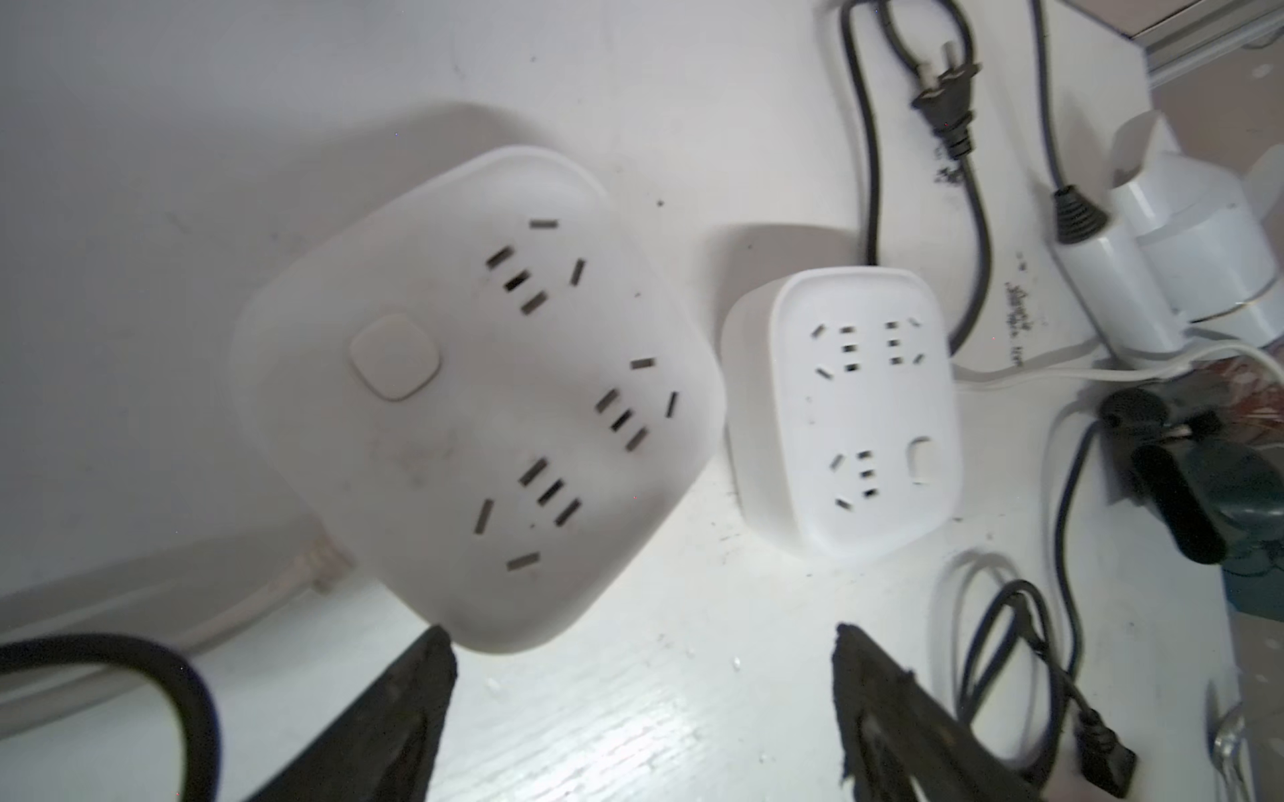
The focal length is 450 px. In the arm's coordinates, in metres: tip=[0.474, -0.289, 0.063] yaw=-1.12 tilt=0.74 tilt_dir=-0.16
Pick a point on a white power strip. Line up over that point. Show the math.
White power strip: at (836, 357)
Spot straight below the gripper: (600, 615)
Error right in the image ~ 0.084 m
Error up in the image ~ 0.068 m
Image right, in the arm's axes = (cos(yaw), sin(yaw)) = (cos(-1.12), sin(-1.12)) = (0.436, -0.900)
Image up, in the arm's axes = (-sin(yaw), cos(yaw)) = (0.900, 0.436)
Move = error right * image right + error up * image up = 0.084 * (0.436, -0.900) + 0.068 * (0.900, 0.436) = (0.098, -0.046) m
Target = tip + move = (0.474, -0.289) + (0.098, -0.046) = (0.572, -0.335) m
Length of the move = sqrt(0.098**2 + (-0.046)**2) = 0.108 m
Lined up already (within 0.02 m)? 0.108 >= 0.02, so no
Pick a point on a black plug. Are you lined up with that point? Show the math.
Black plug: at (1107, 761)
Spot straight below the gripper: (600, 615)
Error right in the image ~ 0.312 m
Error up in the image ~ -0.123 m
Image right, in the arm's axes = (cos(yaw), sin(yaw)) = (cos(-1.12), sin(-1.12)) = (0.436, -0.900)
Image up, in the arm's axes = (-sin(yaw), cos(yaw)) = (0.900, 0.436)
Move = error right * image right + error up * image up = 0.312 * (0.436, -0.900) + (-0.123) * (0.900, 0.436) = (0.025, -0.334) m
Target = tip + move = (0.474, -0.289) + (0.025, -0.334) = (0.499, -0.623) m
Length of the move = sqrt(0.025**2 + (-0.334)**2) = 0.335 m
Lined up (within 0.02 m)? 0.335 >= 0.02, so no
